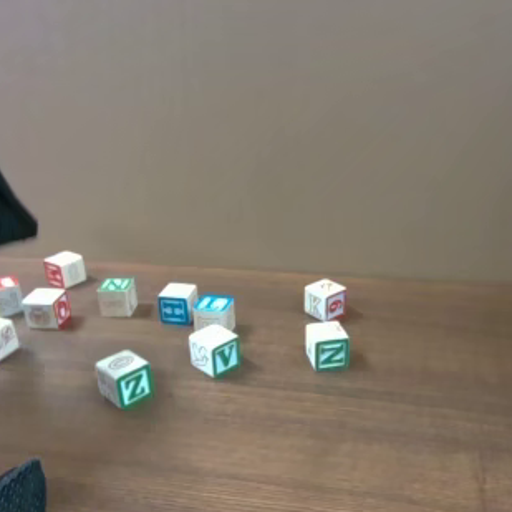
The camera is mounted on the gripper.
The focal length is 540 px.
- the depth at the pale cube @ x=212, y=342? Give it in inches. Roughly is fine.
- 17 inches from the camera.
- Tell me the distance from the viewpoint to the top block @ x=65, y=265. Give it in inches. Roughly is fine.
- Looks like 23 inches.
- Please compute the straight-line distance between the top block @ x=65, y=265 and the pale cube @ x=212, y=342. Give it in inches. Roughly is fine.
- Somewhere around 10 inches.
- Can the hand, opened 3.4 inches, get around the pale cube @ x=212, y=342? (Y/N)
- Y
